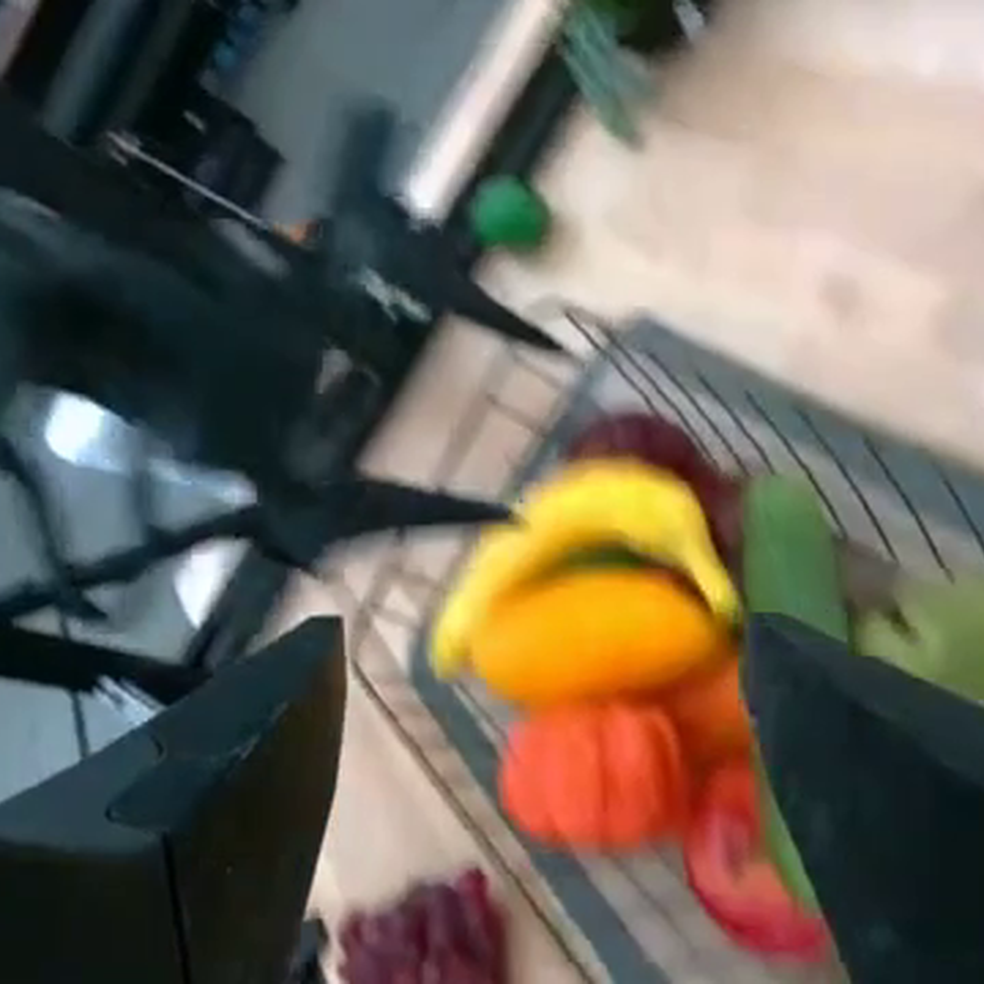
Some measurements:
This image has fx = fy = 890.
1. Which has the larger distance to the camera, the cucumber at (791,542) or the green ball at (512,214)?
The green ball
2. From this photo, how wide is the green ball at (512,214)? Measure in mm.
~57 millimeters
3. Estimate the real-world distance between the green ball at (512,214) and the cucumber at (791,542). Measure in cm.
~39 centimeters
